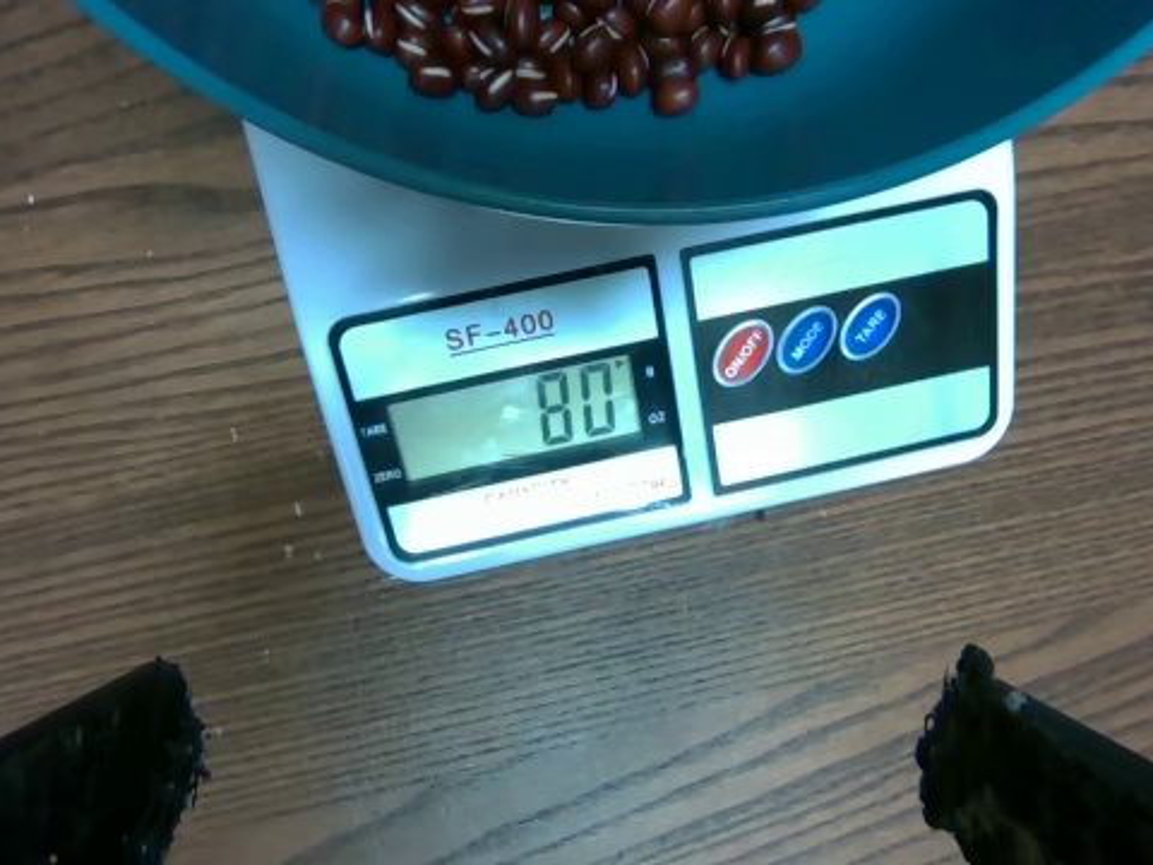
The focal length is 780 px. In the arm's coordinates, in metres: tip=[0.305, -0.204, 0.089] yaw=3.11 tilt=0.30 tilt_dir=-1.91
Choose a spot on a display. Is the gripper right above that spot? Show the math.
Display: at (520, 414)
Spot straight below the gripper: (543, 520)
Offset right in the image ≈ -0.005 m
Offset up in the image ≈ 0.026 m
Image right, in the arm's axes = (cos(yaw), sin(yaw)) = (cos(3.11), sin(3.11)) = (-1.000, 0.032)
Image up, in the arm's axes = (-sin(yaw), cos(yaw)) = (-0.032, -1.000)
Move = offset right × image right + offset up × image up = -0.005 × (-1.000, 0.032) + 0.026 × (-0.032, -1.000) = (0.004, -0.026) m
Target = tip + move = (0.305, -0.204) + (0.004, -0.026) = (0.309, -0.230) m
Length of the move = √(0.004² + (-0.026)²) = 0.026 m
Lined up (within 0.02 m)? 0.026 ≥ 0.02, so no
